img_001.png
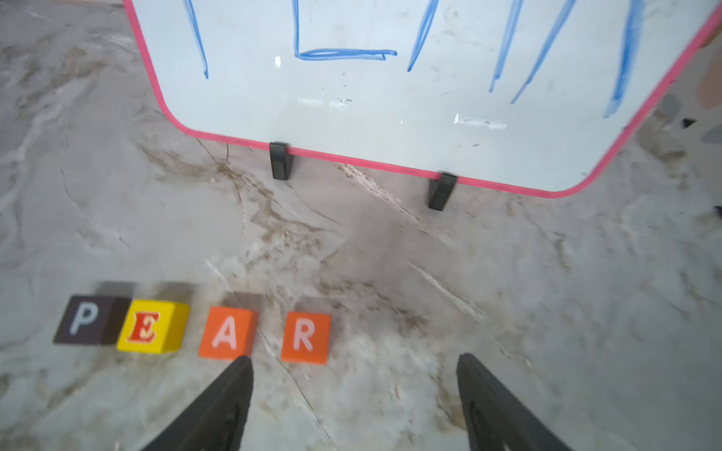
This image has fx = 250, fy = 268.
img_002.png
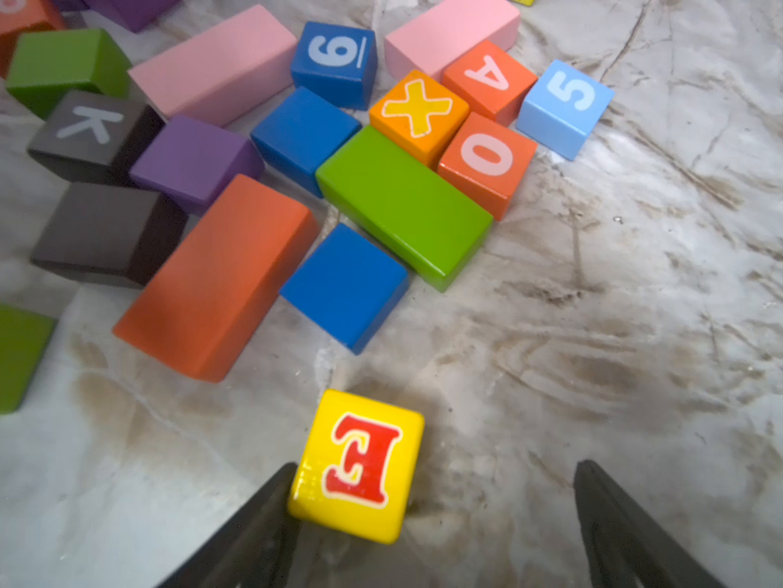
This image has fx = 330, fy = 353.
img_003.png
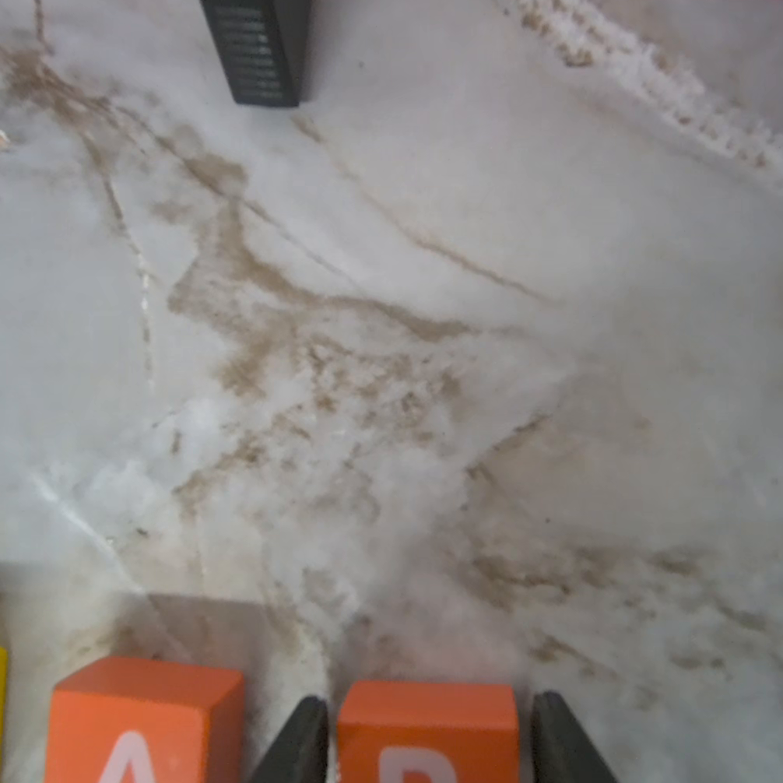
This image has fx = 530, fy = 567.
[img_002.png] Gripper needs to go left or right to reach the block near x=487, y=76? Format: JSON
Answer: {"estimate": "right"}
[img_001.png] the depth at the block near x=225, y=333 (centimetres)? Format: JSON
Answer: {"estimate_cm": 16.9}
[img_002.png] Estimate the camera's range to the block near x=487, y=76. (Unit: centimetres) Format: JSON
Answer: {"estimate_cm": 13.8}
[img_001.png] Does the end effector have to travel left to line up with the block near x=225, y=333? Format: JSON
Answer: {"estimate": true}
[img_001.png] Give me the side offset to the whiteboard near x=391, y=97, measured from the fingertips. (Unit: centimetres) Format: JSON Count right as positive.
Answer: {"right_cm": 2.4}
